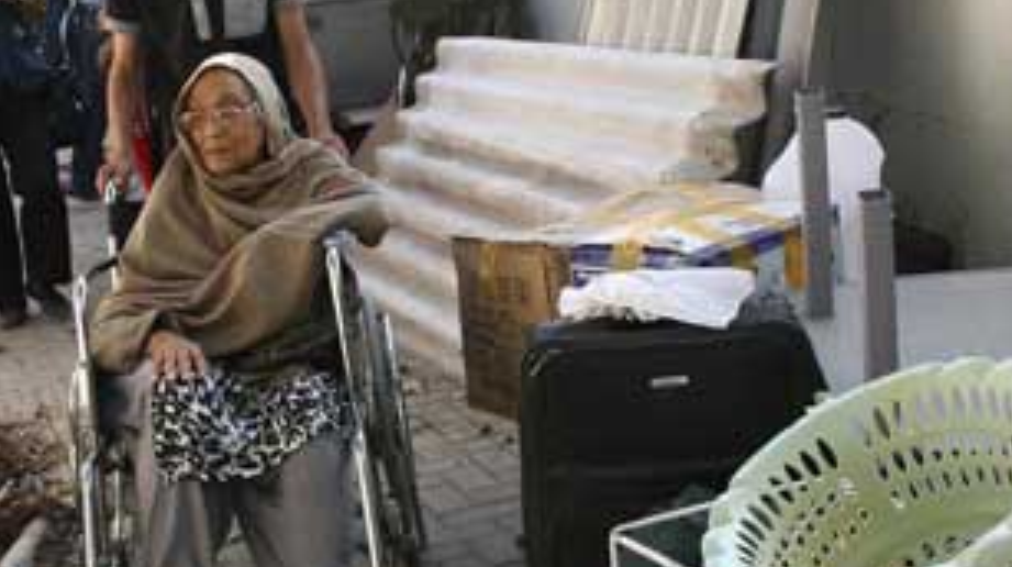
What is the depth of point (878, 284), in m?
3.533
